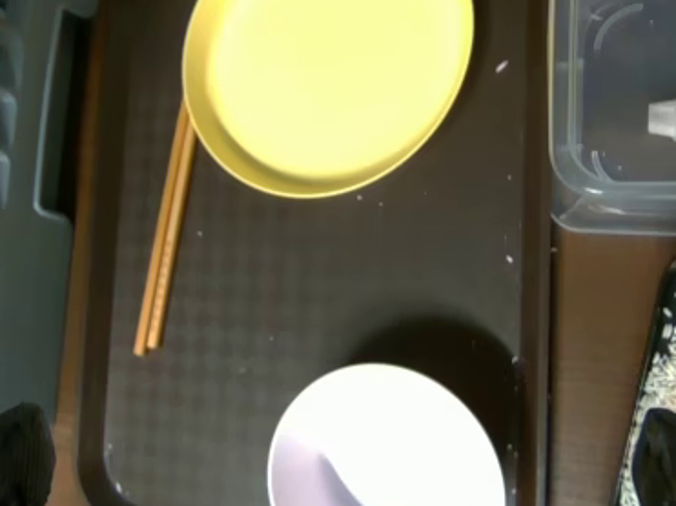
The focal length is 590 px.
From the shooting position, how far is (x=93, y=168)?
42.0 centimetres

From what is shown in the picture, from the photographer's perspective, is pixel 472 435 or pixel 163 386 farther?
pixel 163 386

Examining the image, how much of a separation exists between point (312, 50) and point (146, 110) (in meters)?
0.13

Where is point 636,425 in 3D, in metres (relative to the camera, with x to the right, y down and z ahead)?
(0.146, 0.084, 0.289)

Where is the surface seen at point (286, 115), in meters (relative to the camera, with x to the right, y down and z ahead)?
(-0.032, -0.086, 0.369)

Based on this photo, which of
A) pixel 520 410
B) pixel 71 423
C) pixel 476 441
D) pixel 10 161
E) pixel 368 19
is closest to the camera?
pixel 476 441

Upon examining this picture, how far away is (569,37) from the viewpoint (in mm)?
309

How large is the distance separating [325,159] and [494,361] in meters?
0.15

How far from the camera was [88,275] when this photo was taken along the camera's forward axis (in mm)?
413

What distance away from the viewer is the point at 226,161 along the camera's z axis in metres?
0.37

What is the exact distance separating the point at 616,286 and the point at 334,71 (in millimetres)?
201

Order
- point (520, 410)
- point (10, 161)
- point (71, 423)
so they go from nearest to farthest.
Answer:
point (520, 410), point (10, 161), point (71, 423)

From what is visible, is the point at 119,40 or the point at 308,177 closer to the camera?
the point at 308,177

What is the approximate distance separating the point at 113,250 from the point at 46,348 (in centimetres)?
8.4

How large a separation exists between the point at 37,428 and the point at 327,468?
0.25 meters

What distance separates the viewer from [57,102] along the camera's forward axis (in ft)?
1.36

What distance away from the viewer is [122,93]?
1.375 ft

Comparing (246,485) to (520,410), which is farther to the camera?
(246,485)

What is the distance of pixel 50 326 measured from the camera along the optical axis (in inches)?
16.36

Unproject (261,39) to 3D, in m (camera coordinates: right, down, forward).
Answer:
(-0.049, -0.138, 0.379)

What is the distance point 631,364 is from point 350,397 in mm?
141

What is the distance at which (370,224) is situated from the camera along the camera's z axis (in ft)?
1.14

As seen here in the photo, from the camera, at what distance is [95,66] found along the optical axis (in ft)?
1.41
